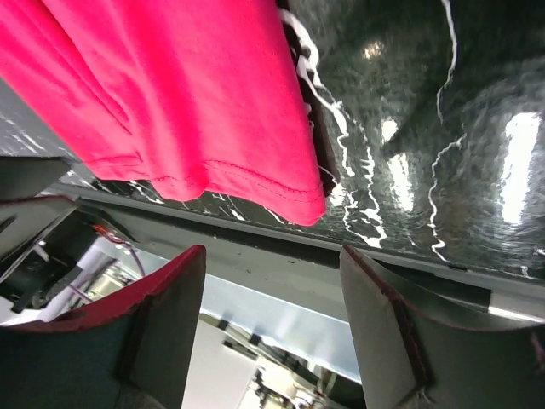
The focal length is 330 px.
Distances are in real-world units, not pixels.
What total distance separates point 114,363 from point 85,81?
15.9cm

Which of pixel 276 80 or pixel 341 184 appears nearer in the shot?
pixel 276 80

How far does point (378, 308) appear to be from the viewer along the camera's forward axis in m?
0.096

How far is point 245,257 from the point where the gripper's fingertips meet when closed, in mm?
181

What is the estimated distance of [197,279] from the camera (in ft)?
0.438

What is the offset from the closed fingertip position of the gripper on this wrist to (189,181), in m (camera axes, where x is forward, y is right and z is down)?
(0.042, -0.048, -0.034)

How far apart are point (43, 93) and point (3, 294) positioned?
353 millimetres

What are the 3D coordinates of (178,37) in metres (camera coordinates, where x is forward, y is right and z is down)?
(0.123, -0.036, -0.064)

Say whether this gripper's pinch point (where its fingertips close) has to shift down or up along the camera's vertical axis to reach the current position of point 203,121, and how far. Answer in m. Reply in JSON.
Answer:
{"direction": "up", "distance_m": 0.061}

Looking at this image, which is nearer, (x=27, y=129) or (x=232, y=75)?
(x=232, y=75)

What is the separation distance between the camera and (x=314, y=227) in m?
0.212

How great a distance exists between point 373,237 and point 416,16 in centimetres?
12.4

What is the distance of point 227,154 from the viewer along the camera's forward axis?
17.5cm

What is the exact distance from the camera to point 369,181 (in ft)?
0.498

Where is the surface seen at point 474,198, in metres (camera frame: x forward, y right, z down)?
(0.131, 0.079, -0.004)

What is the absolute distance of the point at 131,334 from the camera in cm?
7.3

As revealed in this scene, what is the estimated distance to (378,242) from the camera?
0.630 feet

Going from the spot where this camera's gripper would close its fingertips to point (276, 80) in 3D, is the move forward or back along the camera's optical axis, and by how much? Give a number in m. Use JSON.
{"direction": "back", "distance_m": 0.034}

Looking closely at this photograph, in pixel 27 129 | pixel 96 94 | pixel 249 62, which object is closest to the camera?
pixel 249 62

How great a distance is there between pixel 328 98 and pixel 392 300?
7.5 centimetres

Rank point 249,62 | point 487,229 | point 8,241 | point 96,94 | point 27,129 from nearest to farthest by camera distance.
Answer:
1. point 249,62
2. point 487,229
3. point 96,94
4. point 8,241
5. point 27,129

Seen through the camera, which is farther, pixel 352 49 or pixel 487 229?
pixel 487 229

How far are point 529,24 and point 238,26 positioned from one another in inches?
3.10

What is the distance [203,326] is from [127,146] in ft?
8.588

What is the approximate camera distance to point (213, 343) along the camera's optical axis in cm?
249.6

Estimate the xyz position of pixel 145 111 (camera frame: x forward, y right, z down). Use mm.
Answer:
(159, -63, -47)

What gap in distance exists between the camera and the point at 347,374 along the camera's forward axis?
0.668 m
